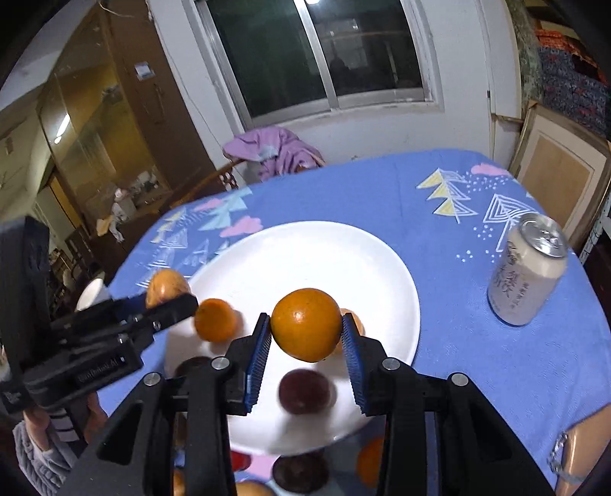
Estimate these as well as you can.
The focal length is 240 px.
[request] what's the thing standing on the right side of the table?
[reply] It's a light-coloured drinks can with a silver top.
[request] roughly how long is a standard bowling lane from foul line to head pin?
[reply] 60 feet, about 18.3 m
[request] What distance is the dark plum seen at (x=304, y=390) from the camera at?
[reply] 5.6 in
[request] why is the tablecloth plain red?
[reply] It isn't, it's blue with printed trees and clouds.
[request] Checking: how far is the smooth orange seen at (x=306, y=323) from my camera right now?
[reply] 4.2 in
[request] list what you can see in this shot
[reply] A black gripper, oranges and dark round fruit, a white plate, a can, a blue patterned tablecloth, a purple cloth, a window and part of another gripper with a hand.
